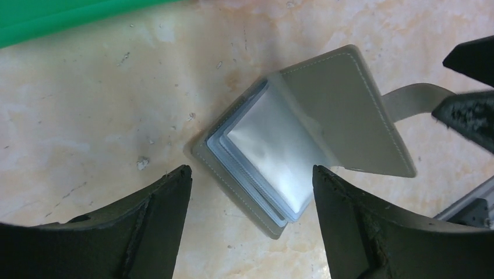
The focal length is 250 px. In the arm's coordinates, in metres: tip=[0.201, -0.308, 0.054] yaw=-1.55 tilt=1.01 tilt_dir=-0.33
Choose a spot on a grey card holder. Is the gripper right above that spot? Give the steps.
Grey card holder: at (318, 101)
Going straight down, the gripper lands at: (226, 168)
Error right in the picture ≈ 0.054 m
Error up in the picture ≈ 0.048 m
Picture right, in the arm's axes = (cos(yaw), sin(yaw)) = (cos(-1.55), sin(-1.55)) = (0.021, -1.000)
Picture up, in the arm's axes = (-sin(yaw), cos(yaw)) = (1.000, 0.021)
Move = error right × picture right + error up × picture up = 0.054 × (0.021, -1.000) + 0.048 × (1.000, 0.021) = (0.049, -0.053) m
New position = tip + move = (0.201, -0.308) + (0.049, -0.053) = (0.250, -0.361) m
Length of the move = √(0.049² + (-0.053)²) = 0.072 m
Lined up (within 0.02 m)? 0.072 ≥ 0.02, so no
